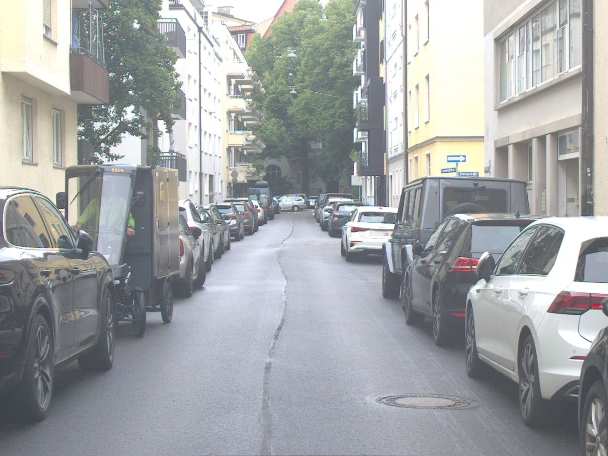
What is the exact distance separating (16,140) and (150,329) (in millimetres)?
13526

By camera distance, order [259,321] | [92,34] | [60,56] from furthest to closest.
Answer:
1. [92,34]
2. [60,56]
3. [259,321]

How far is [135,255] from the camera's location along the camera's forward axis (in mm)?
15522

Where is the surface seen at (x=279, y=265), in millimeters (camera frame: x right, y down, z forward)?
(-564, 870, 30641)

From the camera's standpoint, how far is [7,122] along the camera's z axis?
26.6m

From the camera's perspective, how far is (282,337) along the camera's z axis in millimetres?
14837

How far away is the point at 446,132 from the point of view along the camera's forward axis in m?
52.4

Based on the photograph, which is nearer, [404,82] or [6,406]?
[6,406]

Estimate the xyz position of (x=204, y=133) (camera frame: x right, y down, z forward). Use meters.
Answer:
(-6.03, -5.72, 79.01)

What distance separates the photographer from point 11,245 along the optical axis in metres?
8.60

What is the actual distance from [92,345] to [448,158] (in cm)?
4210

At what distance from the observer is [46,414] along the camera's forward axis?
8.92 meters

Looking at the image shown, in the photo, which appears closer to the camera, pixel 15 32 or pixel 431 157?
pixel 15 32

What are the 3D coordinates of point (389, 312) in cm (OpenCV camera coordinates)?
(123, 119, 1865)

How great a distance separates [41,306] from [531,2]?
83.0 feet

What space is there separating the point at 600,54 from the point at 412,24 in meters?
45.8

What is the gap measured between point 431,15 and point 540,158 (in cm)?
2895

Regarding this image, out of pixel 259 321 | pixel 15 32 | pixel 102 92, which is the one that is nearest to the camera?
pixel 259 321

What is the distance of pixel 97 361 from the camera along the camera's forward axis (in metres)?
11.7

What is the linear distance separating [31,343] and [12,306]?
27 centimetres

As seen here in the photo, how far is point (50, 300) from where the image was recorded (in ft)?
28.9

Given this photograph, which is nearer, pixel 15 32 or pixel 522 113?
pixel 15 32

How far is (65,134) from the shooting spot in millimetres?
34136
